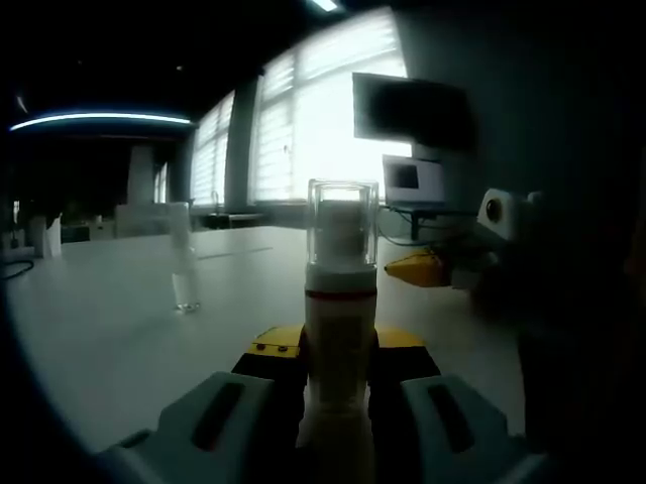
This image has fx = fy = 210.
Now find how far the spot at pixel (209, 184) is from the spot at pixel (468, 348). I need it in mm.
Just about 3376 millimetres.
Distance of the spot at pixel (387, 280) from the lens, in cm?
That's 32.9 centimetres.
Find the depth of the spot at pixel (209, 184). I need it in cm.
I'd say 280.2 centimetres.
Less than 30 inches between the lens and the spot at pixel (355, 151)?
No
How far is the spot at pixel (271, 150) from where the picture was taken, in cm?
193.6 centimetres or so.
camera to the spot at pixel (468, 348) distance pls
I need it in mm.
Looks like 136 millimetres.
